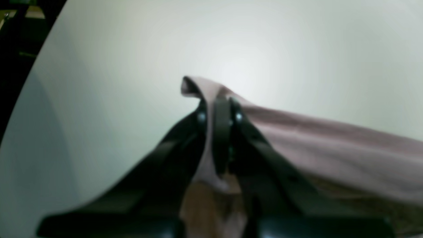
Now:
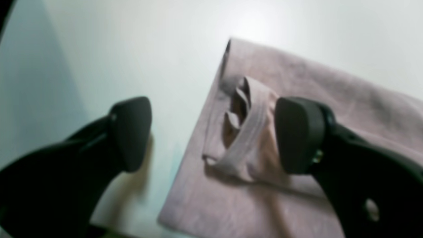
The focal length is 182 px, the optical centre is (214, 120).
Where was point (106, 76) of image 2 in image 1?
[98, 160]
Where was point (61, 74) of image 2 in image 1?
[60, 161]
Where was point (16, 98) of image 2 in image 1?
[20, 183]
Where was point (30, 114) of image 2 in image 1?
[31, 197]
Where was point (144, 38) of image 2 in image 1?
[130, 128]
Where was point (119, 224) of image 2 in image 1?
out of view
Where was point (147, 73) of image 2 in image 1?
[132, 156]
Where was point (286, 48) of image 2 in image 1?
hidden
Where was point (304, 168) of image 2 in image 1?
on the gripper
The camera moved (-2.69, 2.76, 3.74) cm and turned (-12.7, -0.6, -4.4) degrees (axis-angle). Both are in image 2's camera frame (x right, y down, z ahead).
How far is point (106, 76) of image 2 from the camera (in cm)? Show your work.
Same point in image 1: (98, 160)
Lens distortion: small
Without the rotation = (98, 160) rotated by (12.7, 0.6, 4.4) degrees = (102, 110)
Parallax in y = 110 − 76 = 34 px
Pixels from centre = 110 − 120 = -10 px
Depth = (focal length × move down − pixels from centre × move ahead) ÷ parallax = (182 × 2.76 − (-10) × 3.74) ÷ 34 = (502.32 − (-37.4)) ÷ 34 = 539.72 ÷ 34 = 15.9 cm
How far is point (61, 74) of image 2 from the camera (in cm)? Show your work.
Same point in image 1: (60, 161)
Lens distortion: small
Without the rotation = (60, 161) rotated by (12.7, 0.6, 4.4) degrees = (65, 108)
Parallax in y = 108 − 74 = 34 px
Pixels from centre = 108 − 120 = -12 px
Depth = (focal length × move down − pixels from centre × move ahead) ÷ parallax = (182 × 2.76 − (-12) × 3.74) ÷ 34 = (502.32 − (-44.88)) ÷ 34 = 547.2 ÷ 34 = 16.1 cm
